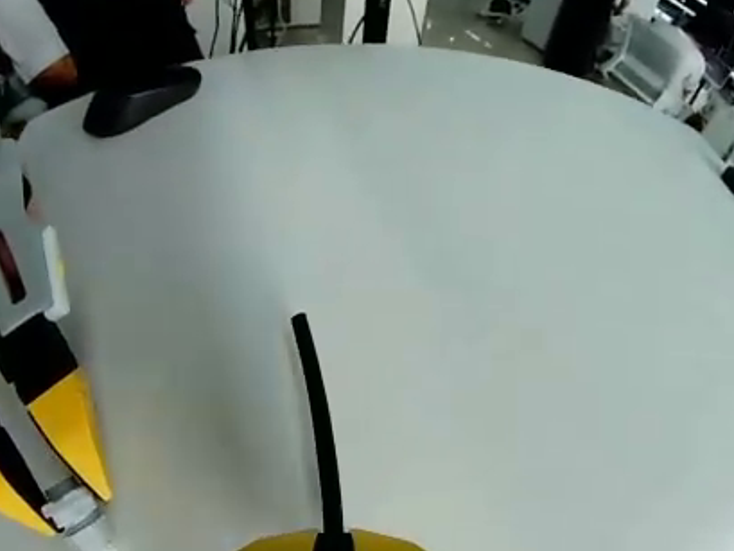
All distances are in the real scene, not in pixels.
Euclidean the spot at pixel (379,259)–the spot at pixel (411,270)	0.6 inches
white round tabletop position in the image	(505,298)
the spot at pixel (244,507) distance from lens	4.4 inches
